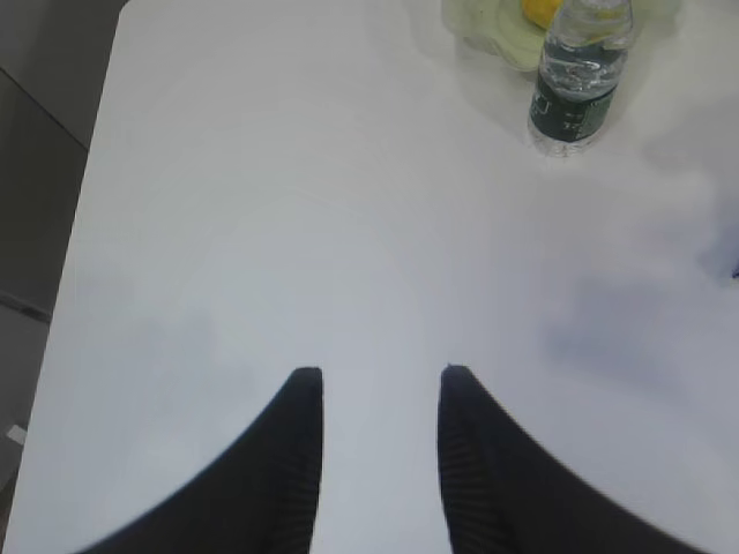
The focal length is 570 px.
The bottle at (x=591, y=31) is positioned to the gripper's right.
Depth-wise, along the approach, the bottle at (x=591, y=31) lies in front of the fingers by 0.310 metres.
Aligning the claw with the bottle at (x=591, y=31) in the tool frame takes 0.143 metres right and 0.077 metres up.
